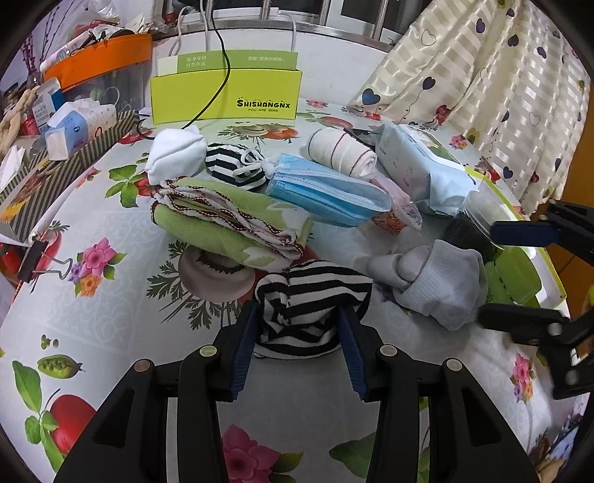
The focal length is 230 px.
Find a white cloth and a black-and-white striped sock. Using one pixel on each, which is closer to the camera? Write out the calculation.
White cloth: at (178, 151), depth ≈ 16.9 cm
Black-and-white striped sock: at (297, 301), depth ≈ 11.3 cm
Depths: 11.3 < 16.9
Closer: black-and-white striped sock
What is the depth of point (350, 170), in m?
0.216
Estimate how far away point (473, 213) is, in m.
0.150
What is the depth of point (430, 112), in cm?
48.0
